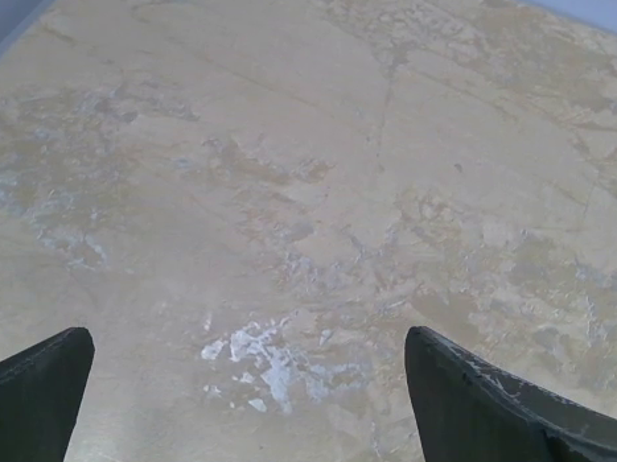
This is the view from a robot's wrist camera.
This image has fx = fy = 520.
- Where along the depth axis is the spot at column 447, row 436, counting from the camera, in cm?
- 11.4 cm
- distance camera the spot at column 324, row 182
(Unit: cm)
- 29.7 cm
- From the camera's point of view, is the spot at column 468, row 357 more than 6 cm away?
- yes
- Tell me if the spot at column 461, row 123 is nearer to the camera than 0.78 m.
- yes
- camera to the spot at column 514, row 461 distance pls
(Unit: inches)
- 3.3 in
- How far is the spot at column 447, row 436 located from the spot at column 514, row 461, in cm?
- 3.1 cm
